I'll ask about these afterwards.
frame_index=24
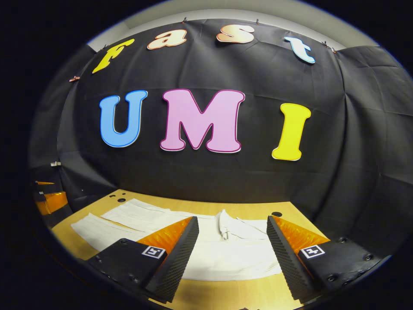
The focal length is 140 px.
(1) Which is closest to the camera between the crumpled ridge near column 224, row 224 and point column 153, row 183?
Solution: crumpled ridge near column 224, row 224
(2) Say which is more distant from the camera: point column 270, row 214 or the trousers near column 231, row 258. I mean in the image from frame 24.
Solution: point column 270, row 214
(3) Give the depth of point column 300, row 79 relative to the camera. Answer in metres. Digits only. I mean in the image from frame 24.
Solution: 0.474
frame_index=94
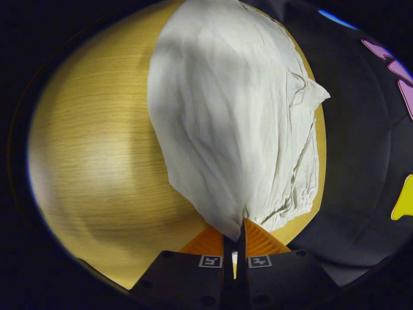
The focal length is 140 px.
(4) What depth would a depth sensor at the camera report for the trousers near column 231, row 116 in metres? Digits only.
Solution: 0.130
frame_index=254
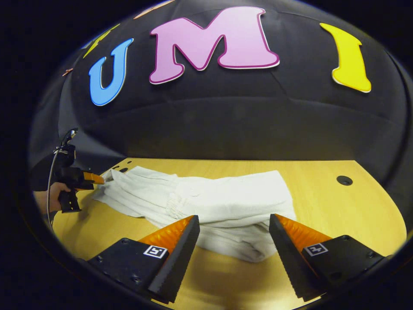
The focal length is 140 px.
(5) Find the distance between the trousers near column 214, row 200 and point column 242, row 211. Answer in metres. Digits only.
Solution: 0.063
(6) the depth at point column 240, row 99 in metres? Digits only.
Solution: 0.329
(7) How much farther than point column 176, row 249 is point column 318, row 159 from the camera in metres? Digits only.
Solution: 0.286
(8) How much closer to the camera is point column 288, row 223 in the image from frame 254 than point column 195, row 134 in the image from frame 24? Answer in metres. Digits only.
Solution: 0.475
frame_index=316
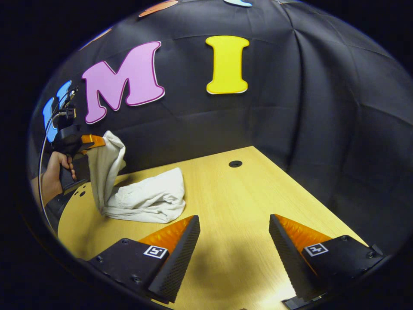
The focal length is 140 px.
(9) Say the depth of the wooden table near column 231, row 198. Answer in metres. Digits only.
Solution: 0.366
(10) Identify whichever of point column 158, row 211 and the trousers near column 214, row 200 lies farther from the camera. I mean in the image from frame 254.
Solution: point column 158, row 211
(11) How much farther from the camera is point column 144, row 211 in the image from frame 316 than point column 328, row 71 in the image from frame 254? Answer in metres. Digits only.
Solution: 0.176
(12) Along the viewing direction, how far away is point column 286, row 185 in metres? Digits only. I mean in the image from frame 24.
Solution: 0.631
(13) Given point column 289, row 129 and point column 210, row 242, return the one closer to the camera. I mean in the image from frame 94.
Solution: point column 210, row 242
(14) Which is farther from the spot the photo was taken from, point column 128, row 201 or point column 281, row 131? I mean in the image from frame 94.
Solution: point column 281, row 131
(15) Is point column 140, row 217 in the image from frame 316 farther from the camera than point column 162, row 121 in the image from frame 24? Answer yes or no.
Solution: No.
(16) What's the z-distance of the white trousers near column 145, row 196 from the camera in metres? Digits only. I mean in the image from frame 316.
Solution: 0.378
